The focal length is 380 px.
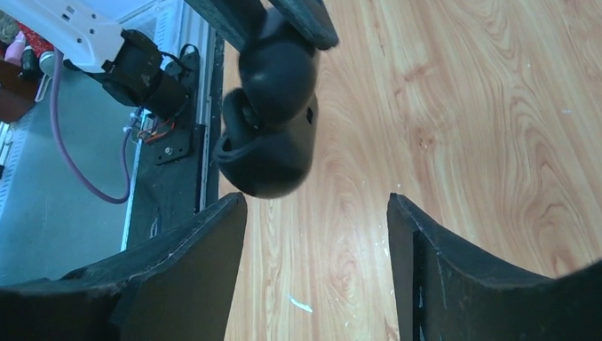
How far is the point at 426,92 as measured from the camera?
42.3 cm

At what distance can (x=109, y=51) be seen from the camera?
47.7 centimetres

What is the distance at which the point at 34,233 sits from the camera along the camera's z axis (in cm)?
68.2

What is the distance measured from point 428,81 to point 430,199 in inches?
5.60

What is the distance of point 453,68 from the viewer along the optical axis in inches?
16.42

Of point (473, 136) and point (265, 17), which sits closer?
point (265, 17)

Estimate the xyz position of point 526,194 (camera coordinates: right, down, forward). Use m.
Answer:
(0.207, 0.023, 0.335)

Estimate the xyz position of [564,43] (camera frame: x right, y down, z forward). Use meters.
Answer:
(0.271, -0.130, 0.367)

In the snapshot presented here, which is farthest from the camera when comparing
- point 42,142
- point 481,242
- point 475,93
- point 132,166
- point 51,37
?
point 42,142

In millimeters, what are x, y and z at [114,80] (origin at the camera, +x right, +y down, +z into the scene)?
(-237, -116, 500)

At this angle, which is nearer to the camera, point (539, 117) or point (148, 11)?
point (539, 117)

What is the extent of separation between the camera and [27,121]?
0.85 metres

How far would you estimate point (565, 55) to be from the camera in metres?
0.36

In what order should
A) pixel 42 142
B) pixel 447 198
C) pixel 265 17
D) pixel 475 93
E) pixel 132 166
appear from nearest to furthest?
pixel 265 17
pixel 447 198
pixel 475 93
pixel 132 166
pixel 42 142

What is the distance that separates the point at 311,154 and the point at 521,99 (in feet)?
1.13

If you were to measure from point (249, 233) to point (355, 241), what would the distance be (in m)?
0.14

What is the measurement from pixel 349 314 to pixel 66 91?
0.77 meters

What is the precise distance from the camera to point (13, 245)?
0.70 m

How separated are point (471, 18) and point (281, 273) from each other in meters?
0.37

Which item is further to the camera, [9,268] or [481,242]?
[9,268]

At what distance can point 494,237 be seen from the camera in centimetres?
33.6

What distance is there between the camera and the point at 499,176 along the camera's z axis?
0.35 m

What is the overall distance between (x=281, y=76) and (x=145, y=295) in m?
0.06
